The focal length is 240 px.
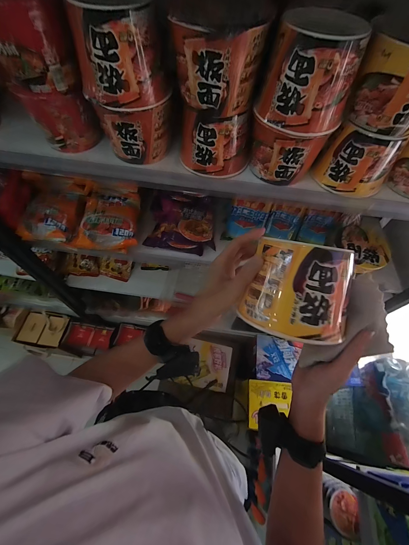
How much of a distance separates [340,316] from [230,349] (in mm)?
925

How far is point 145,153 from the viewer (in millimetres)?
460

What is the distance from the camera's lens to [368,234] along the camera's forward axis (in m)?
0.658

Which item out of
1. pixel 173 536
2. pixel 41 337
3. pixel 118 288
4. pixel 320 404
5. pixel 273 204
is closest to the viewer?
pixel 173 536

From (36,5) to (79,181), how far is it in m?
0.396

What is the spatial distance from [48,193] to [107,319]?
0.762 metres

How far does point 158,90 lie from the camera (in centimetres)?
38.3

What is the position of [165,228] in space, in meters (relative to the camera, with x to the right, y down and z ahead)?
(-0.112, -0.127, 0.688)

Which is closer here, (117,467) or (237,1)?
(117,467)

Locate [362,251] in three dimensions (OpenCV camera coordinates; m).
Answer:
(0.426, -0.055, 0.631)

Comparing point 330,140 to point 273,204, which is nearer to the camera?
point 330,140

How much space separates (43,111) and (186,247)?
1.375ft

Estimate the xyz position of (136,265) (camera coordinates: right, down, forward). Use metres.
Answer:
(-0.293, -0.032, 1.030)

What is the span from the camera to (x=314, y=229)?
2.385ft

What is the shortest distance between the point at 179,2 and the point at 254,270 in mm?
366

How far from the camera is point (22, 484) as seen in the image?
19.2cm

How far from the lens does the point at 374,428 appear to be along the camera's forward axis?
107.7cm

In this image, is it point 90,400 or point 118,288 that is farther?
point 118,288

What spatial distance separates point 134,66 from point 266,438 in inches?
22.59

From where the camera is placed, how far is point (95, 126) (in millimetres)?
473

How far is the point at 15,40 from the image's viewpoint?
326mm

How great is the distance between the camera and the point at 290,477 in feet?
1.111

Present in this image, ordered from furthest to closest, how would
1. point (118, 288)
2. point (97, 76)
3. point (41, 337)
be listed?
point (41, 337) → point (118, 288) → point (97, 76)
